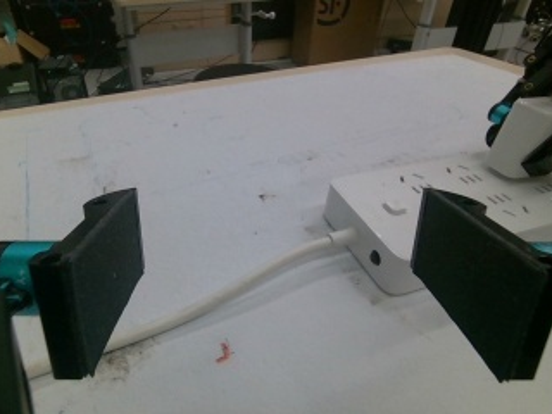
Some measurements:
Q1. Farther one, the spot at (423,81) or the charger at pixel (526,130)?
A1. the spot at (423,81)

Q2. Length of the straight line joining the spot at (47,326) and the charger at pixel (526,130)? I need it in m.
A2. 0.297 m

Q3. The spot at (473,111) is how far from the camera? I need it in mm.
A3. 461 mm

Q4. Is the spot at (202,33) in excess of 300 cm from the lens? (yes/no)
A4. no

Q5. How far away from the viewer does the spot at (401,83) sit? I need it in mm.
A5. 527 mm

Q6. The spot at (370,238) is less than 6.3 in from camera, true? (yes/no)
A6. no

